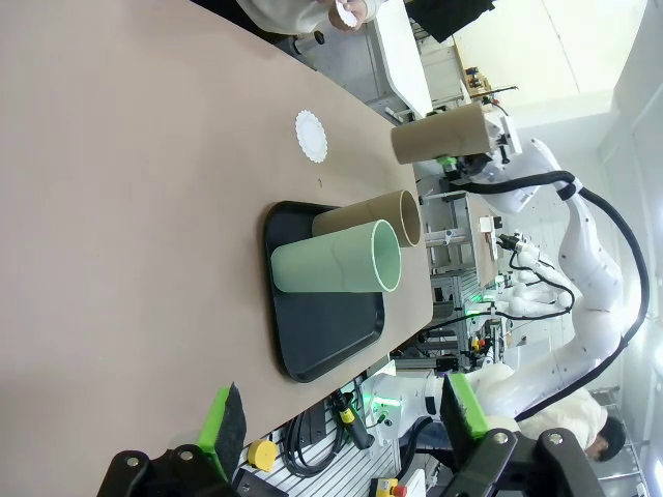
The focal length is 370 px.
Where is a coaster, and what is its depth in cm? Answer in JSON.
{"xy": [310, 136], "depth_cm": 63.6}
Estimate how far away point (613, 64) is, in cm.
349.9
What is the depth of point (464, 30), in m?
4.494
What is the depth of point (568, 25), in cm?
375.6
